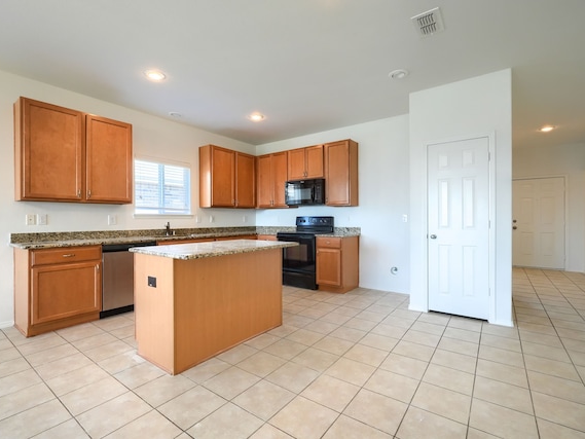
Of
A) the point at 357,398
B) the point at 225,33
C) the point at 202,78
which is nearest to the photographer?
the point at 357,398

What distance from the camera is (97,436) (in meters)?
1.50

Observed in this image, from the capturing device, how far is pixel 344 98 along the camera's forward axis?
3.62 metres

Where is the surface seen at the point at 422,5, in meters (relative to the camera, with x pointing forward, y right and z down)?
(2.03, 0.93, -1.53)

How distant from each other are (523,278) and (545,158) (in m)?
2.72

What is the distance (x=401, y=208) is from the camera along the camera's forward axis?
4.25 metres

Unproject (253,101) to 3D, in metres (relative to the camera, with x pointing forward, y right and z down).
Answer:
(3.70, -0.50, -1.52)

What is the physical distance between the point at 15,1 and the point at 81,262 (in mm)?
2259

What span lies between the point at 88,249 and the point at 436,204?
3.92 meters

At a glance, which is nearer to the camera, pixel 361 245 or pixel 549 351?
pixel 549 351

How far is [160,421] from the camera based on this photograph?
5.30ft

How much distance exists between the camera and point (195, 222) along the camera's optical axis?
488 centimetres

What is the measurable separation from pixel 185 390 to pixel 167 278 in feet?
2.49

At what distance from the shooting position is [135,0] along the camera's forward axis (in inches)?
78.7

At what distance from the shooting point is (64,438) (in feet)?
4.91

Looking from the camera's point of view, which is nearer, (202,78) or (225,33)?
(225,33)

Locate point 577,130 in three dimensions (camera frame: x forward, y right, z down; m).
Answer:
(4.87, 4.92, -1.55)

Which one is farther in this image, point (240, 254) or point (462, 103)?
point (462, 103)

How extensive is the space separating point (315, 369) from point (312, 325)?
0.88 meters

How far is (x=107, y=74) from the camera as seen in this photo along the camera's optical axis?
2.99 meters

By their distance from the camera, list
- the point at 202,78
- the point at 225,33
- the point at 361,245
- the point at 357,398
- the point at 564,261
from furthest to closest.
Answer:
the point at 564,261, the point at 361,245, the point at 202,78, the point at 225,33, the point at 357,398

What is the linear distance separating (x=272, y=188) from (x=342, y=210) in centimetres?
138

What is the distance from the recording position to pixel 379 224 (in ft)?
14.6
